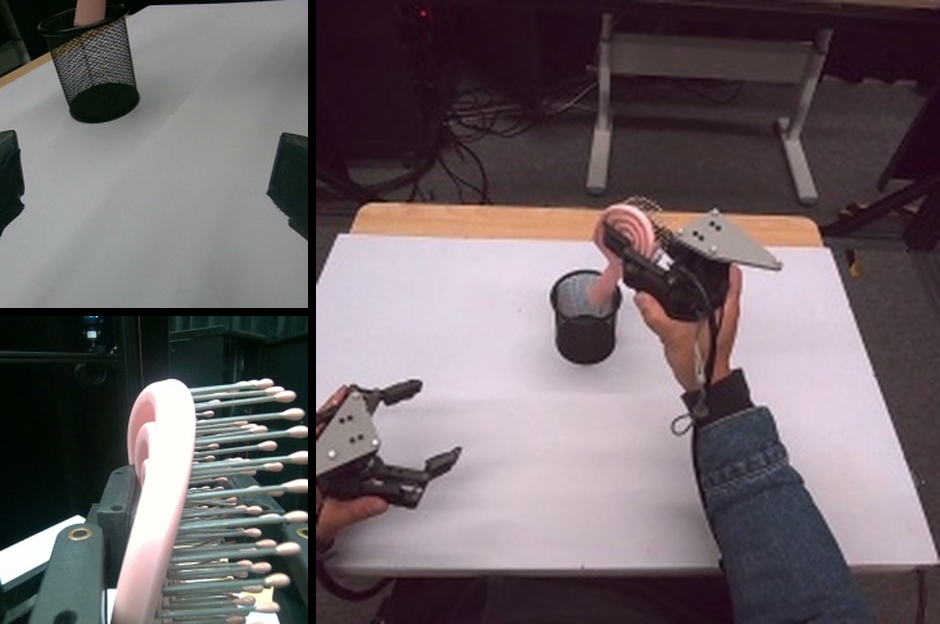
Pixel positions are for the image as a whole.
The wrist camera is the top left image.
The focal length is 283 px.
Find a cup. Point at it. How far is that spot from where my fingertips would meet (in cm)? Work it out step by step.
Where the fingertips would meet: at (151, 160), depth ≈ 11.2 cm
Cup: at (97, 64), depth ≈ 27.0 cm
Ahead = object depth - fingertip depth = 27.0 - 11.2 = 15.8 cm
Right of the fingertips ≈ -3.7 cm
Down from the fingertips ≈ -9.0 cm
Straight-line distance = √(ahead² + right² + down²) = √(15.8² + (-3.7)² + (-9.0)²) = 18.6 cm
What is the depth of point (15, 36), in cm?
176.0
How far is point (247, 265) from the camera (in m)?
0.160
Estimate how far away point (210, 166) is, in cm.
22.5
